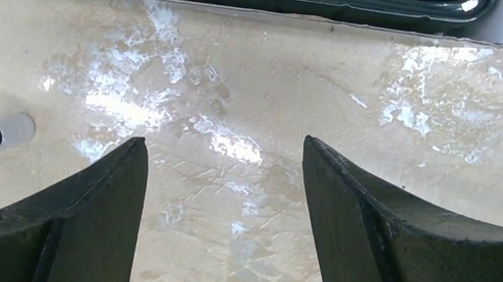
in this photo, which way does the small bottle have to slide to end up at the box seen at (499, 27): right or left?
Right
Up or down: where is the small bottle in the image relative to the box seen at (499, 27)?
Down
